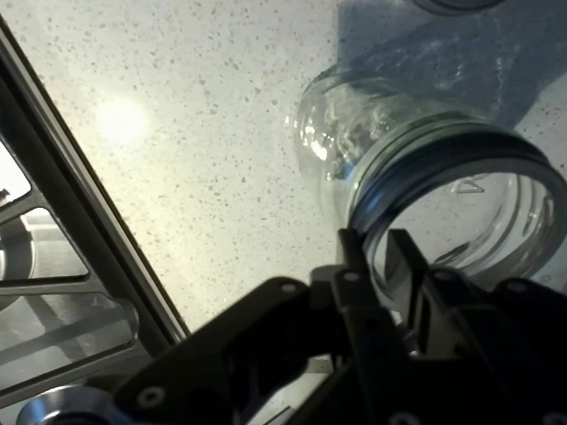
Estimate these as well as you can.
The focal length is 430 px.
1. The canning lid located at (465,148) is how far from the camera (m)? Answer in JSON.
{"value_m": 0.158}
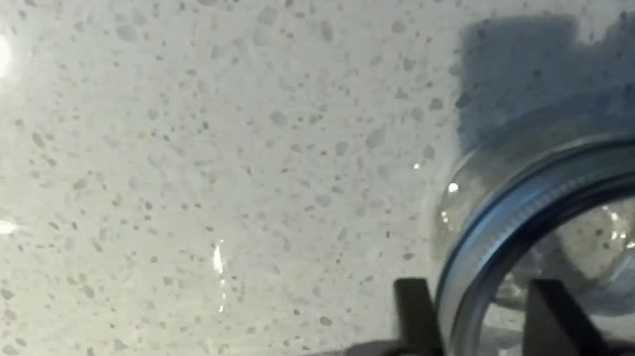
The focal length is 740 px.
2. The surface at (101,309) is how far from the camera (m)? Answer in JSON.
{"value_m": 0.235}
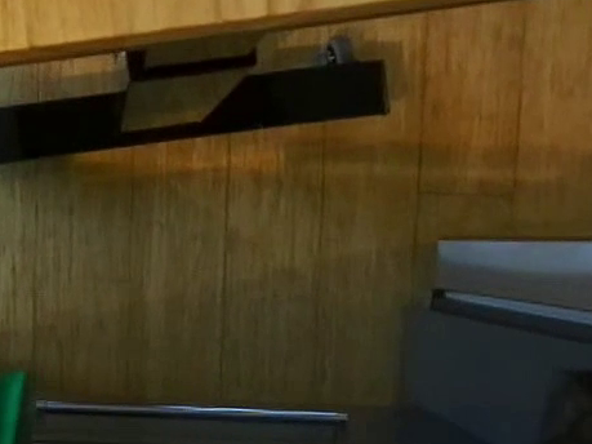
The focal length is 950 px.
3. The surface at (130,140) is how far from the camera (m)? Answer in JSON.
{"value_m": 1.465}
